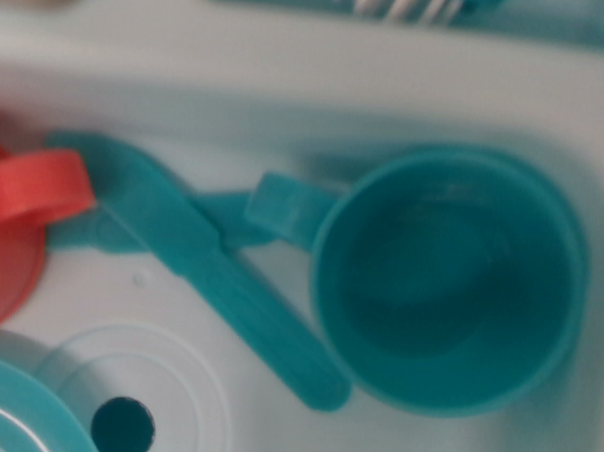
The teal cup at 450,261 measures 5.7 cm across.
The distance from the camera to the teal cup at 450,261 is 20.9 cm.
